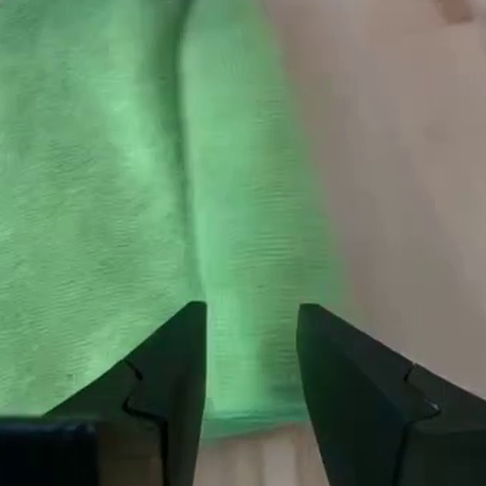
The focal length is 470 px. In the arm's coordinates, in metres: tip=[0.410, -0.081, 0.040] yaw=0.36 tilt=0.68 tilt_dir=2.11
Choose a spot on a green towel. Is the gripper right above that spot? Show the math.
Green towel: pixel (61, 169)
Going straight down, the gripper lands at: (269, 347)
Gap right in the image ≈ -0.067 m
Gap up in the image ≈ 0.057 m
Image right, in the arm's axes = (cos(yaw), sin(yaw)) = (cos(0.36), sin(0.36)) = (0.936, 0.352)
Image up, in the arm's axes = (-sin(yaw), cos(yaw)) = (-0.352, 0.936)
Move = gap right * image right + gap up * image up = -0.067 * (0.936, 0.352) + 0.057 * (-0.352, 0.936) = (-0.083, 0.030) m
New position = tip + move = (0.410, -0.081) + (-0.083, 0.030) = (0.327, -0.051) m
Distance to move = sqrt((-0.083)^2 + 0.030^2) = 0.088 m
Lined up (within 0.02 m)? 0.088 >= 0.02, so no
